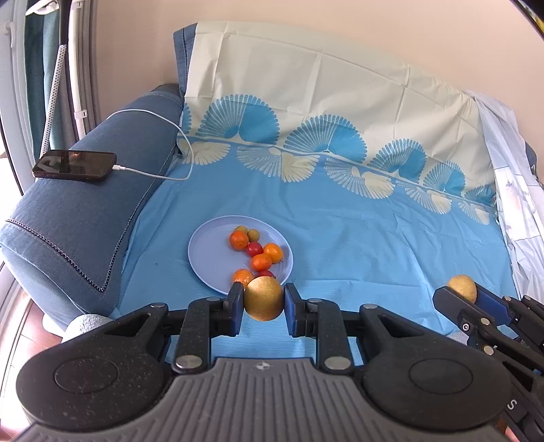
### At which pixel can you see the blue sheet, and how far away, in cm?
(357, 245), 57.3 centimeters

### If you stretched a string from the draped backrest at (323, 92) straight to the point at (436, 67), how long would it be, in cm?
Approx. 54.3 centimeters

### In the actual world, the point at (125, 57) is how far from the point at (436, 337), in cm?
Approx. 117.1 centimeters

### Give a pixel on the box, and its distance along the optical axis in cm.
Can't see any box

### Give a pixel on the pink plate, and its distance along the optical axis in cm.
Not in view

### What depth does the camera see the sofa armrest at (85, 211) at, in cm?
Approx. 31.6 centimeters

